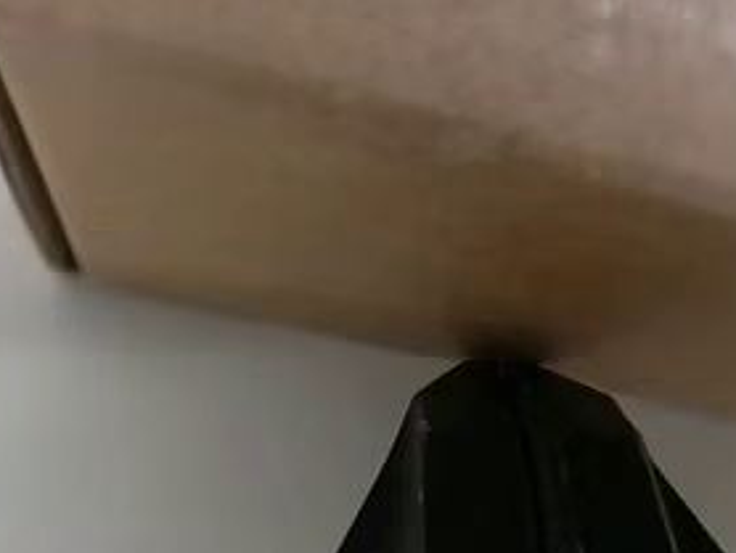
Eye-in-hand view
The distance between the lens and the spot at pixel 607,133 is 5.6 cm.
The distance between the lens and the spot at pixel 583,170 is 5.6 cm.
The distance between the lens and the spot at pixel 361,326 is 9.4 cm.
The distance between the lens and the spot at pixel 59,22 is 5.5 cm.
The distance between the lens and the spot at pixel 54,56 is 5.7 cm.
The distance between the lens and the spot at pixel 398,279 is 7.9 cm.
